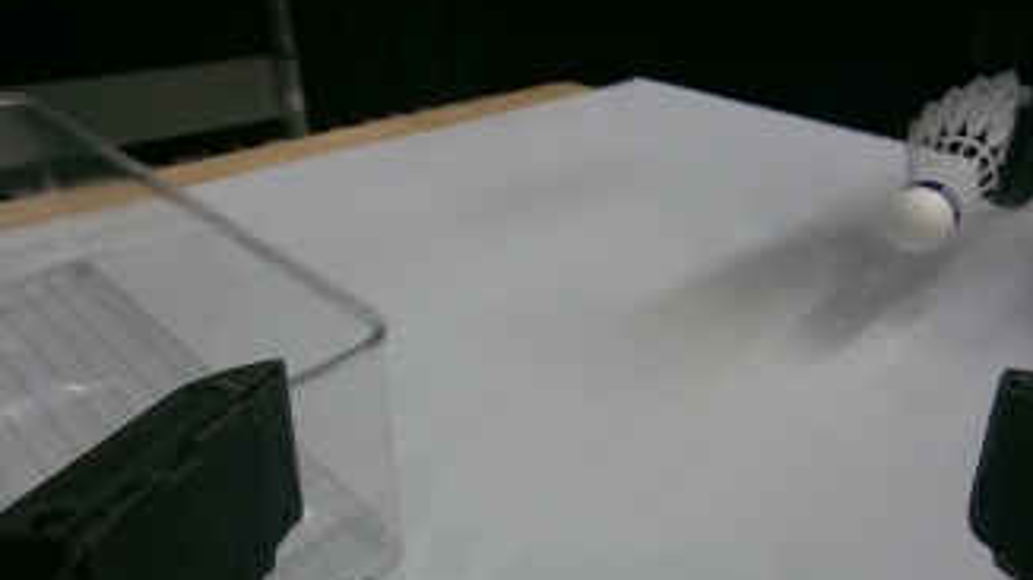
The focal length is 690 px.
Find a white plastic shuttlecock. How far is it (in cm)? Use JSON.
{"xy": [958, 134], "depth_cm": 28.7}
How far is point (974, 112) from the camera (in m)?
0.287
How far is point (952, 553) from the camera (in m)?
0.215
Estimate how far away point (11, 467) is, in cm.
21.8
